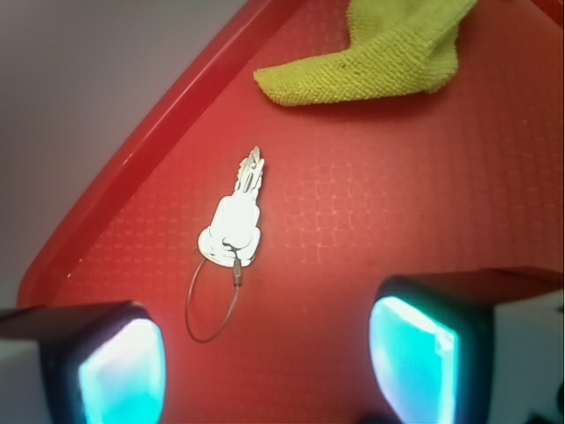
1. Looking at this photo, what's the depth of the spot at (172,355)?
About 6.3 inches.
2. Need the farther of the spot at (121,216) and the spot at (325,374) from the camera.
The spot at (121,216).
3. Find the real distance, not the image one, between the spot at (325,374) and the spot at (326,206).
About 3.3 inches.
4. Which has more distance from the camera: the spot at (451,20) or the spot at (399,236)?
The spot at (399,236).
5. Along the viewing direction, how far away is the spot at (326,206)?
About 5.9 inches.
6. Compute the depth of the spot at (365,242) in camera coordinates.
About 5.6 inches.
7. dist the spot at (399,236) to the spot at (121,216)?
About 6.3 inches.
